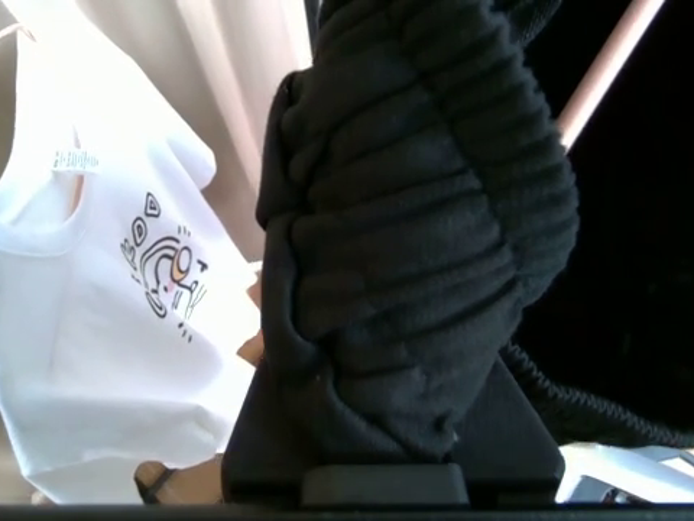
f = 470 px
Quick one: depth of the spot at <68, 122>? 43.4 centimeters
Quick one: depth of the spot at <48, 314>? 35.7 centimeters
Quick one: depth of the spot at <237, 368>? 76.8 centimeters
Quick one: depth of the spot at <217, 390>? 68.4 centimeters
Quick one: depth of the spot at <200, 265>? 72.5 centimeters
